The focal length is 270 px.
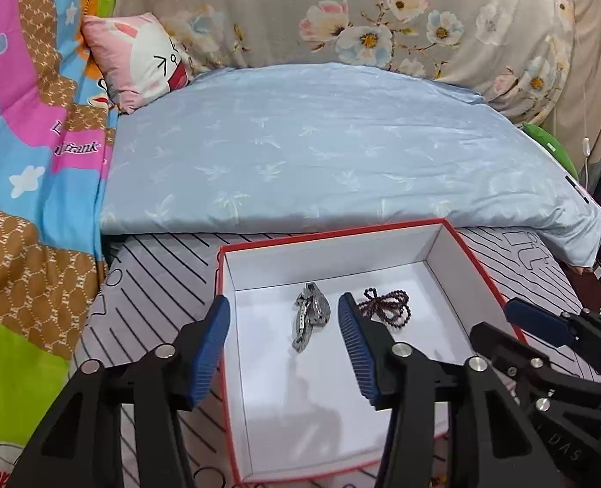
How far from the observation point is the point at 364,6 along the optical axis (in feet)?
2.069

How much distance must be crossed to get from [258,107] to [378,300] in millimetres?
489

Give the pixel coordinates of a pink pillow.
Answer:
[138,60]

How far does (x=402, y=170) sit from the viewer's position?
0.370m

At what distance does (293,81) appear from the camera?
2.363ft

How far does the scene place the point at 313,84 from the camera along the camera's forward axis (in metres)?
0.696

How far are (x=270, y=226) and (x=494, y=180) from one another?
0.413 metres

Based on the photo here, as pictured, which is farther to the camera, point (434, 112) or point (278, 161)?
point (434, 112)

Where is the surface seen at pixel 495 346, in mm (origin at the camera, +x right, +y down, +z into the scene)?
(104, 55, 106)

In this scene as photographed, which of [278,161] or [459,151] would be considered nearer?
[278,161]

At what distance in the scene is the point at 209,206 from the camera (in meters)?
0.293

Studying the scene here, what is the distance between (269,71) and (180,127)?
20.02 inches

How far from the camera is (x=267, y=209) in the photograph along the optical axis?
0.965ft

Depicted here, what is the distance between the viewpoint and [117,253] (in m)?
0.282

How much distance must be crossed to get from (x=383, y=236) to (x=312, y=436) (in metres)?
0.185

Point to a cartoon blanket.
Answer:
(0,164)

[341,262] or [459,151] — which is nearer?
[341,262]

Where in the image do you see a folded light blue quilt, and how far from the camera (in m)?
(326,155), 0.385 m

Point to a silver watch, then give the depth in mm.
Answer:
(312, 316), 231 mm

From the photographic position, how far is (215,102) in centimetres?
56.3

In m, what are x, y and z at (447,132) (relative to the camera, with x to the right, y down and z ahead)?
(0.351, -0.256, 0.522)
